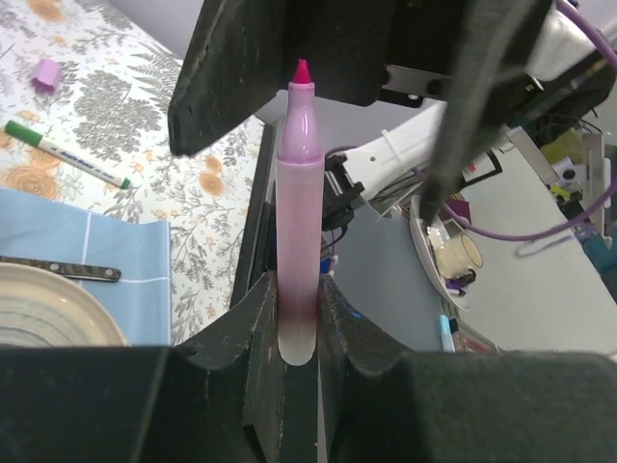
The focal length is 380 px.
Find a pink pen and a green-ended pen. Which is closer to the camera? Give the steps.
Pink pen: at (301, 154), depth ≈ 10.4 cm
Green-ended pen: at (37, 142), depth ≈ 37.6 cm
Depths: 10.4 < 37.6
Closer: pink pen
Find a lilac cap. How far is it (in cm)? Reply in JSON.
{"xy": [45, 79], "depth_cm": 41.1}
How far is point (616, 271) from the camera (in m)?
1.985
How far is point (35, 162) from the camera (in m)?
0.372
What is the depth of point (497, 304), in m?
2.327
